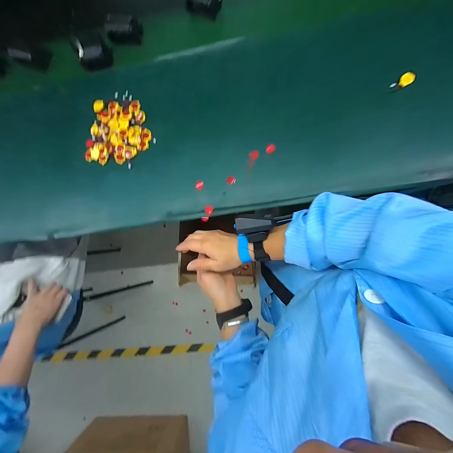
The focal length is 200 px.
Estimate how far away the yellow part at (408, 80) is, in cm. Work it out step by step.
Opposite edges: (397, 84), (416, 74)
True span: about 3.8 cm
Span in pixels = sqrt((416 - 397)^2 + (84 - 74)^2) = 21 px
Depth = focal length * true span / span in pixels = 200 * 3.8 / 21 = 36.2 cm
